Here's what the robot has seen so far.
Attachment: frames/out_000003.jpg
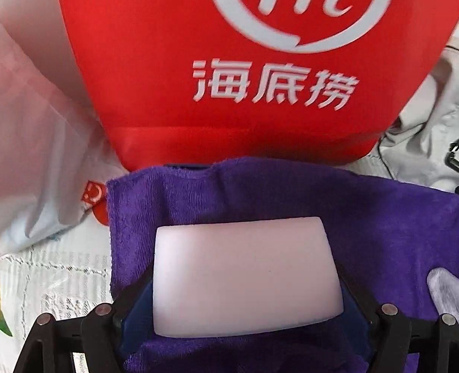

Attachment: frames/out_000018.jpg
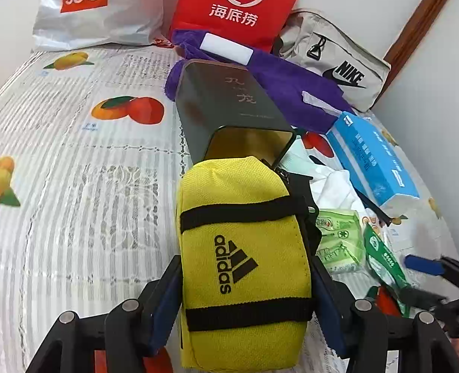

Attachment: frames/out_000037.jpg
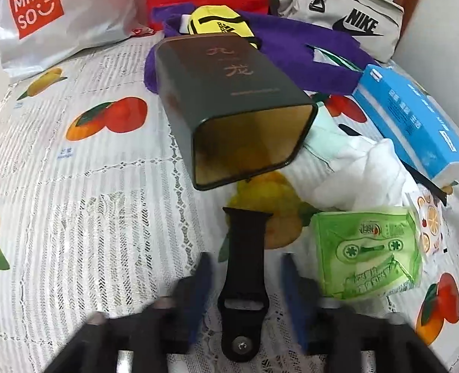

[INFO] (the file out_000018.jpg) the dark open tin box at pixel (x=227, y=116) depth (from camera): 6.6 inches.
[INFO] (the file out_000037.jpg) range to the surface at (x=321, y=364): 3.7 inches.
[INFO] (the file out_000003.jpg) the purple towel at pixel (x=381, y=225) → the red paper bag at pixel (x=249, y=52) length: 7.0 inches.
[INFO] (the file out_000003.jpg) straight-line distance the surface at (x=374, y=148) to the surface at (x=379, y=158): 0.5 inches.
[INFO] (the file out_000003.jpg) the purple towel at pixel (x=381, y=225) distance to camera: 6.9 inches.
